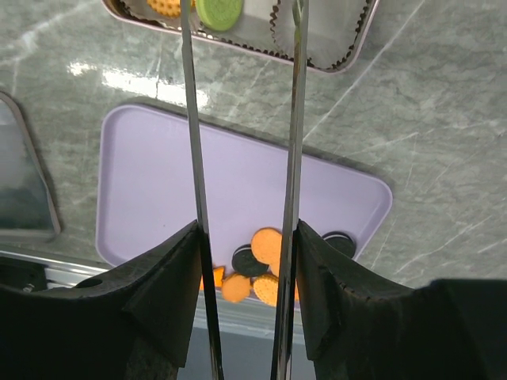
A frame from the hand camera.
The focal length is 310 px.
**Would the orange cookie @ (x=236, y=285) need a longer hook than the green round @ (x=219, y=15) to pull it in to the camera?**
yes

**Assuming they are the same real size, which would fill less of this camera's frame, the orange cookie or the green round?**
the orange cookie

